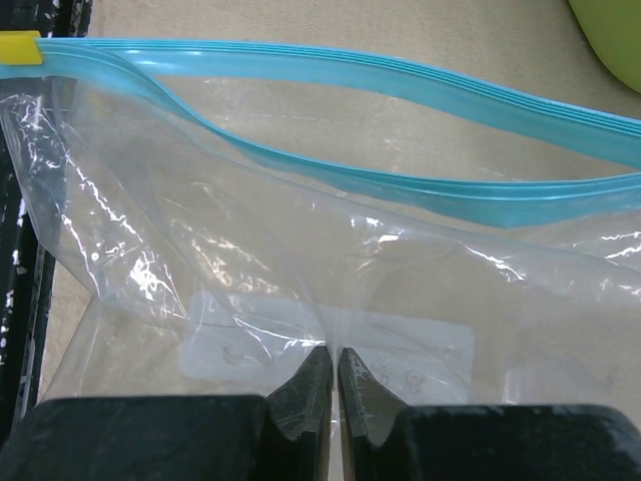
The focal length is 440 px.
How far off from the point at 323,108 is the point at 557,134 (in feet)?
0.345

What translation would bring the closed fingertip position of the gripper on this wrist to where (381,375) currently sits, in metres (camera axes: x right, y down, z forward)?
(0.021, 0.020, 0.038)

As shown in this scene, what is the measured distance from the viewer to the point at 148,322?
7.68 inches

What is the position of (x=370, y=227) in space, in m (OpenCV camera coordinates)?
(0.022, -0.005, 0.190)

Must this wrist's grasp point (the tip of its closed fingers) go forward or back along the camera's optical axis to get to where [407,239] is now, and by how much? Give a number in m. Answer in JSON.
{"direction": "forward", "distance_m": 0.043}

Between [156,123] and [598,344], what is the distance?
8.50 inches

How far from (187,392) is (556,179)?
18.9cm

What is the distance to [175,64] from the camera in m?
0.191

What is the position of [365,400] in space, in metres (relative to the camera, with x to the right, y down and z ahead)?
(0.009, 0.033, 0.088)

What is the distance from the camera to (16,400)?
0.658ft

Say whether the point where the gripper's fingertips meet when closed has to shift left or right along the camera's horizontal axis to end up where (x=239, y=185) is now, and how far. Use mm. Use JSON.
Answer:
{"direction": "left", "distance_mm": 41}

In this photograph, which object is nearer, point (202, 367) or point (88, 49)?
point (88, 49)

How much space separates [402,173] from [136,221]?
0.121 meters

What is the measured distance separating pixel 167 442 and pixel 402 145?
18.5 centimetres

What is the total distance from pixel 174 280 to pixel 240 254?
0.031m

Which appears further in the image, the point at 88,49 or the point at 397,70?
the point at 397,70

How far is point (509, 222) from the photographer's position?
0.610 ft

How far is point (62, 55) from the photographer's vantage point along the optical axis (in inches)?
6.58

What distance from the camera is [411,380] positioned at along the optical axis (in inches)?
7.18

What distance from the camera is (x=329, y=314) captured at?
19.0 cm

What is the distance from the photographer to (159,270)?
0.194m

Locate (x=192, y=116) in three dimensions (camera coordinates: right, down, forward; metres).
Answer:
(-0.057, -0.055, 0.197)

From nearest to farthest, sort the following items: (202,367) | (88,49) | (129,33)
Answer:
1. (88,49)
2. (202,367)
3. (129,33)

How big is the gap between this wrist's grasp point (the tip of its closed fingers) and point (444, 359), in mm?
62

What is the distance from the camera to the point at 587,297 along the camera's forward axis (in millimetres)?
178

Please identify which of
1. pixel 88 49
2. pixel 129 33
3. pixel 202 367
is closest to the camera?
pixel 88 49

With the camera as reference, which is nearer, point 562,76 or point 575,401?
point 575,401
